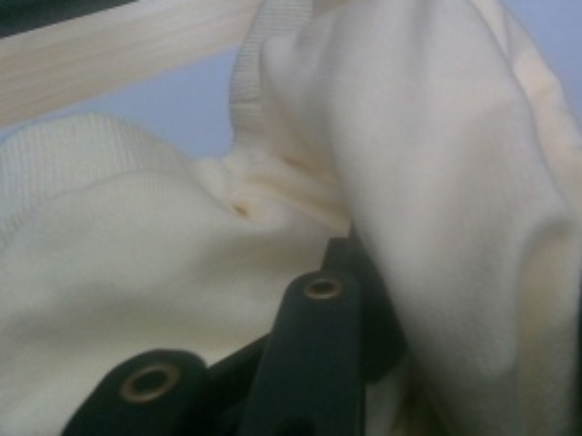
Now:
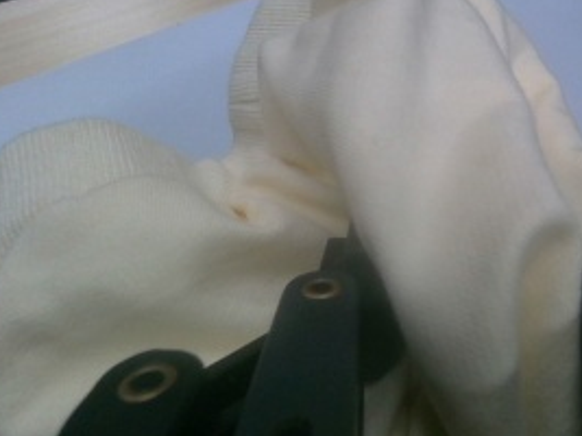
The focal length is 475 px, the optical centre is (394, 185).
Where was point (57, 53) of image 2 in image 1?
[180, 50]
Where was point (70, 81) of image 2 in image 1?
[197, 78]
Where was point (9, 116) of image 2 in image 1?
[152, 106]
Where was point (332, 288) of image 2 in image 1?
on the gripper
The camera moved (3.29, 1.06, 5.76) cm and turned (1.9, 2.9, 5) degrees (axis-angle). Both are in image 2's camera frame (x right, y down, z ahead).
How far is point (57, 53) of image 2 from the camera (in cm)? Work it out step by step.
In image 1: (180, 50)
Lens distortion: small
Corrected for the turn = (180, 50) rotated by (-1.9, -2.9, -5) degrees = (142, 84)
Parallax in x = 142 - 57 = 85 px
Pixels from centre = 142 - 394 = -252 px
Depth = (focal length · move right - pixels from centre · move ahead) / parallax = (475 · 3.29 - (-252) · 5.76) / 85 = (1562.75 - (-1451.52)) / 85 = 3014.27 / 85 = 35.5 cm
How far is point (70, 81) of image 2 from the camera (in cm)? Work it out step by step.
In image 1: (197, 78)
Lens distortion: small
Corrected for the turn = (197, 78) rotated by (-1.9, -2.9, -5) degrees = (161, 111)
Parallax in x = 161 - 70 = 91 px
Pixels from centre = 161 - 394 = -233 px
Depth = (focal length · move right - pixels from centre · move ahead) / parallax = (475 · 3.29 - (-233) · 5.76) / 91 = (1562.75 - (-1342.08)) / 91 = 2904.83 / 91 = 31.9 cm
